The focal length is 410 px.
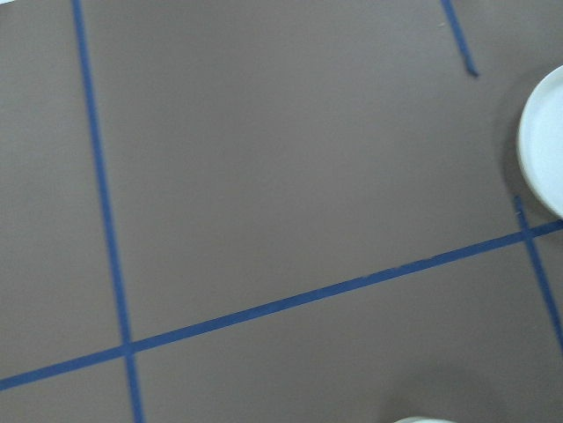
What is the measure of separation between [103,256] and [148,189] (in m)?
0.07

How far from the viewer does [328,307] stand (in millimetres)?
377

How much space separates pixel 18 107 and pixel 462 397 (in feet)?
1.65

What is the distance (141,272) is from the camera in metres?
0.37

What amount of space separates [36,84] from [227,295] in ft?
0.92

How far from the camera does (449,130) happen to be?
0.41m

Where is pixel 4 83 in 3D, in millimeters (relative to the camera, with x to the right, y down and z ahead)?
(-275, -130, 404)

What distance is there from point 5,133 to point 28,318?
178mm

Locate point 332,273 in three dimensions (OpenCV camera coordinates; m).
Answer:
(0.047, 0.056, 0.382)

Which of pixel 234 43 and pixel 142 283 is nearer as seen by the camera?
pixel 142 283

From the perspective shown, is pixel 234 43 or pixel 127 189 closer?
pixel 127 189

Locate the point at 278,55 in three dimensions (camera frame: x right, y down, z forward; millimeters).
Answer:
(-4, -160, 414)

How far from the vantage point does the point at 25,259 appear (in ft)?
1.21

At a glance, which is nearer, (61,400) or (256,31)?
(61,400)

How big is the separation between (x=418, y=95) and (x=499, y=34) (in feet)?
0.37

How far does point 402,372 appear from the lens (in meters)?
0.37

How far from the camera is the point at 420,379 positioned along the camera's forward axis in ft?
1.22

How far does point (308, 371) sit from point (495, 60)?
14.29 inches

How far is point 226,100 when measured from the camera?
40.4 cm

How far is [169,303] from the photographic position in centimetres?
37.0

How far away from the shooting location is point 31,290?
0.36 m
